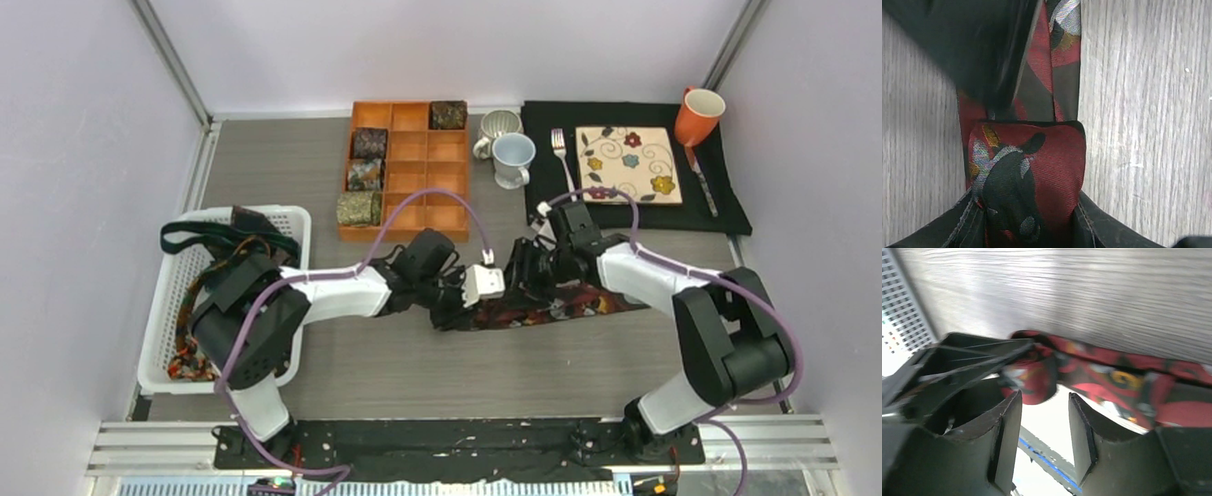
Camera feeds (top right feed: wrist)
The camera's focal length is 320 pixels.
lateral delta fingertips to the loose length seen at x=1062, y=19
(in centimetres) right 1.7 cm
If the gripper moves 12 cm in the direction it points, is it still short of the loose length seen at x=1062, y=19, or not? no
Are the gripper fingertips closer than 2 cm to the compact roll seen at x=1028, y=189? no
